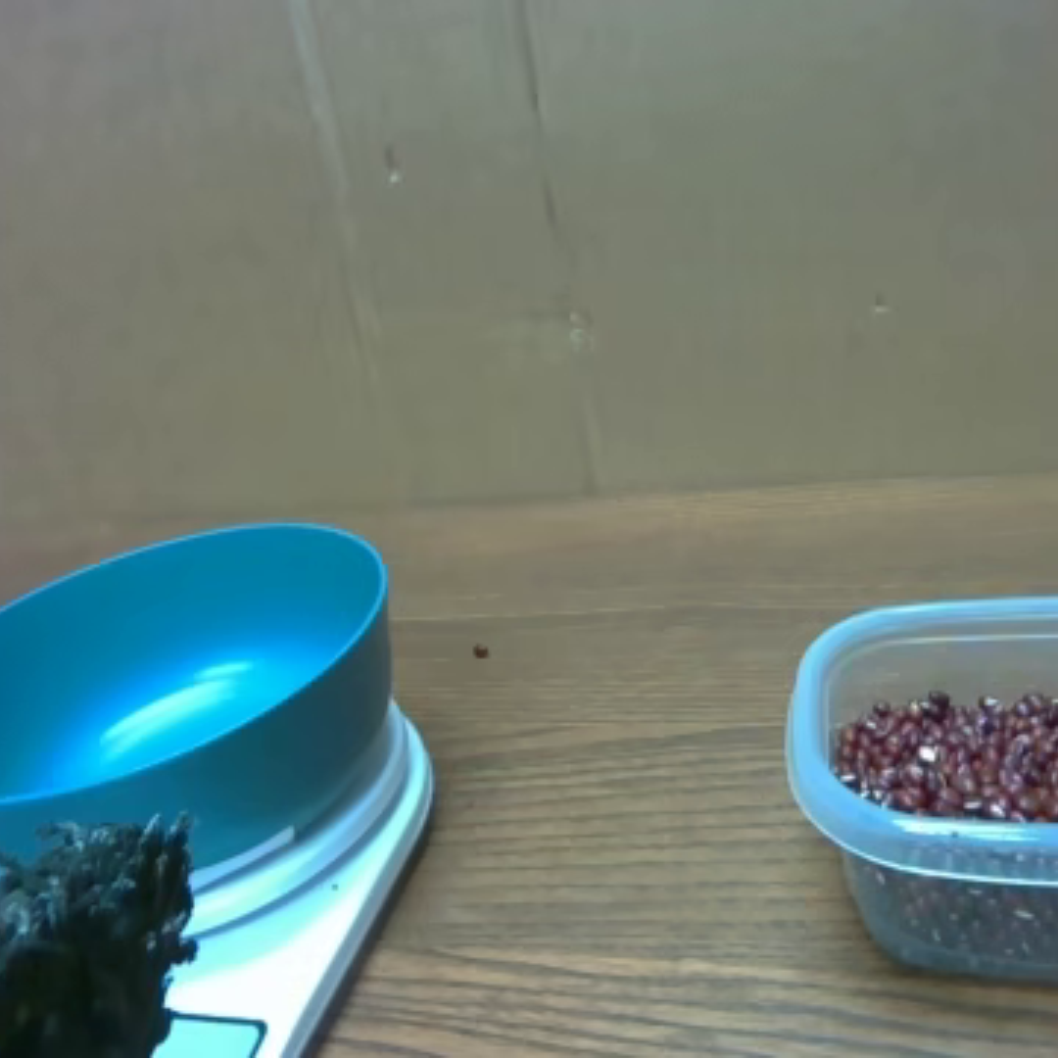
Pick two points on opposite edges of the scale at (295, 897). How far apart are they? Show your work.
True size ≈ 5.3 cm
Edge pixels: (235, 855), (375, 937)
Size in pixels = sqrt((375 - 235)^2 + (937 - 855)^2) = 162 px
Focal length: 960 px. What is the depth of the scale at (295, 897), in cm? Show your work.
Depth = focal length * true size / size in pixels = 960 * 5.3 / 162 = 31.4 cm
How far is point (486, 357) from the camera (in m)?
0.623
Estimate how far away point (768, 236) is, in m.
0.564
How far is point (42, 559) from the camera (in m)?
0.677
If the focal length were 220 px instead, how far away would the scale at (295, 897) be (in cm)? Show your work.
Depth = focal length * true size / size in pixels = 220 * 5.3 / 162 = 7.2 cm
